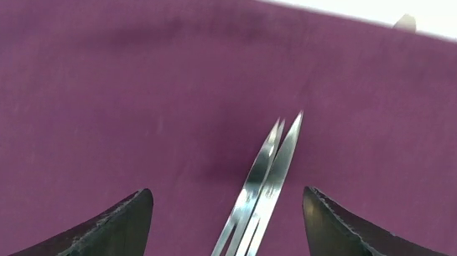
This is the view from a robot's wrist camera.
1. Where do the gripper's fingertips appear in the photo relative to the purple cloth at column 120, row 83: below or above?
Below
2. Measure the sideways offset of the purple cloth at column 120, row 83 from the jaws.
Left by 6.5 centimetres
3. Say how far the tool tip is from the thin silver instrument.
5.4 centimetres
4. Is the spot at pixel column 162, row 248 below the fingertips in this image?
Yes
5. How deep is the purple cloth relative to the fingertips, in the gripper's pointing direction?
7.0 centimetres
